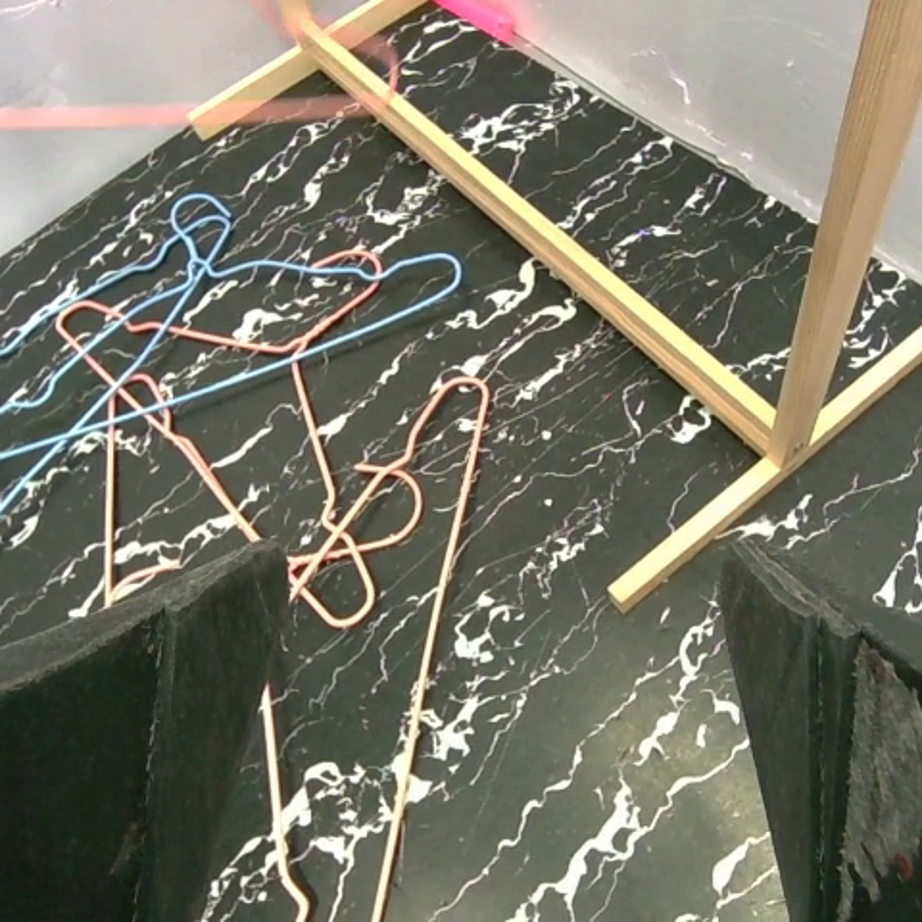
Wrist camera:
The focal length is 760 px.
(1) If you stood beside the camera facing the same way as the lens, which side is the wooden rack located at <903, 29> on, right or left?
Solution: Right.
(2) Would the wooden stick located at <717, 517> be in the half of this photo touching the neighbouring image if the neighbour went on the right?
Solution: Yes.
